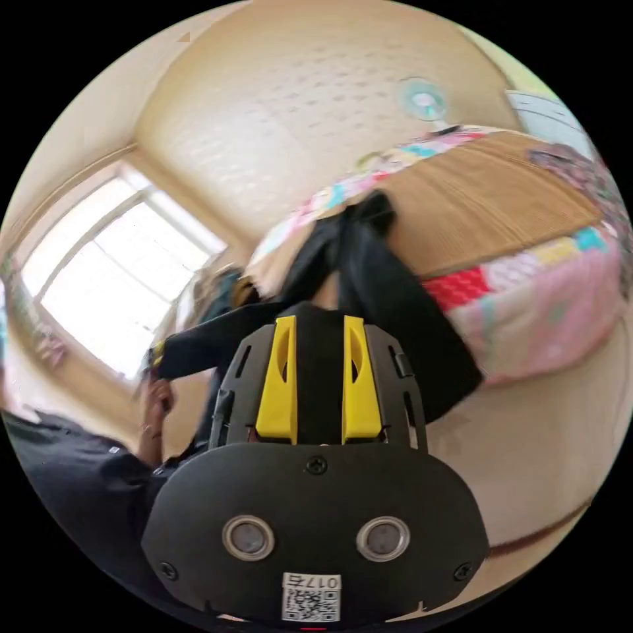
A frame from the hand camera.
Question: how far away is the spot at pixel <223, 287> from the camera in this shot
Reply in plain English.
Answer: 0.653 meters, roughly.

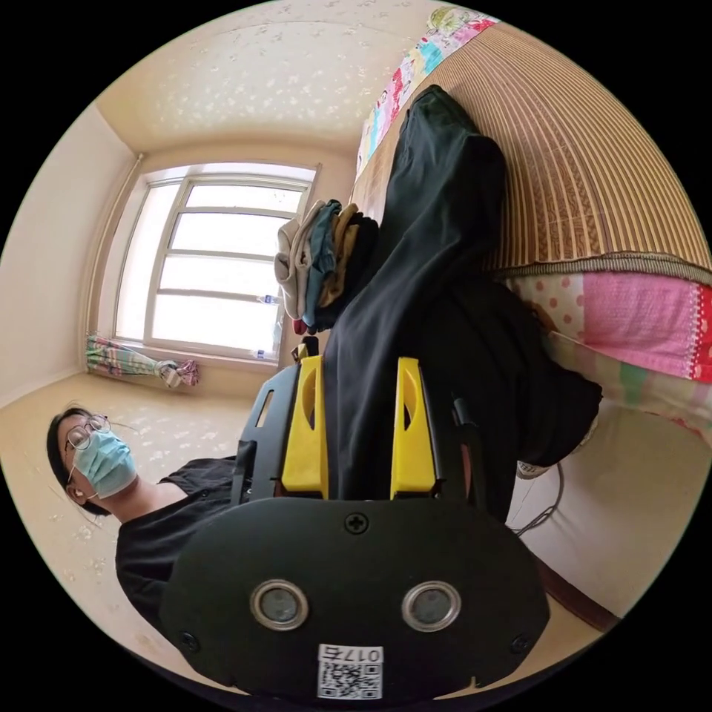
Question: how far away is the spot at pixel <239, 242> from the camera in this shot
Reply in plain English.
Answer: 1.498 meters, roughly.

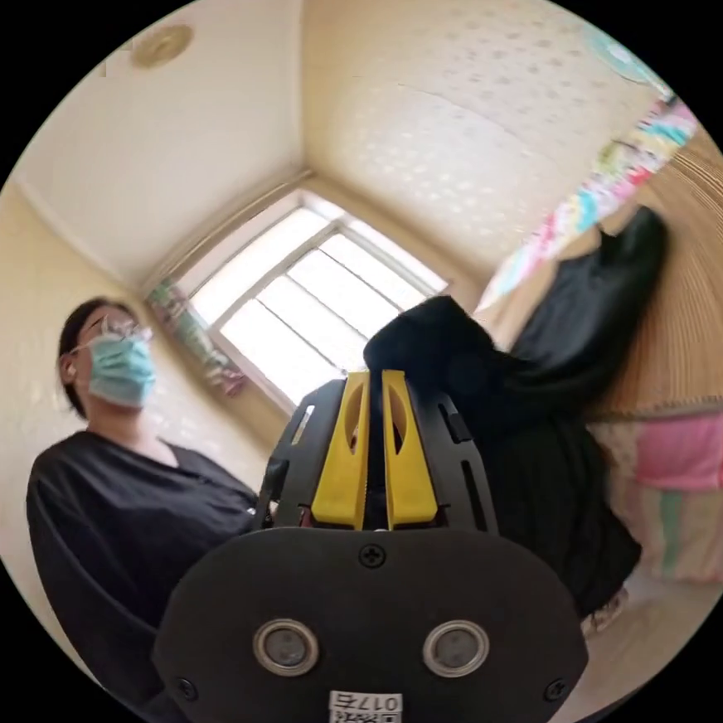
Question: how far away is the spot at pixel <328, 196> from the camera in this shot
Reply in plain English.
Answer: 2.209 meters, roughly.

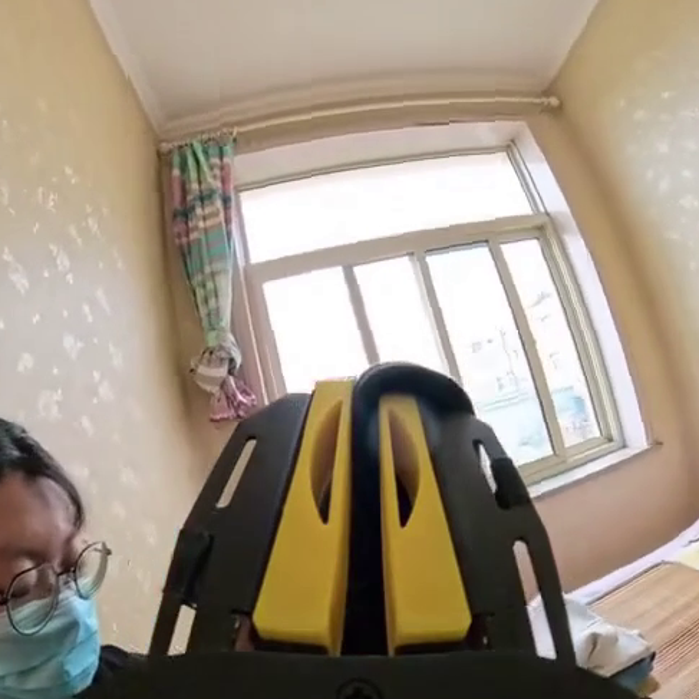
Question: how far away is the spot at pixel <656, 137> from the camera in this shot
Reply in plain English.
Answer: 1.508 meters, roughly.

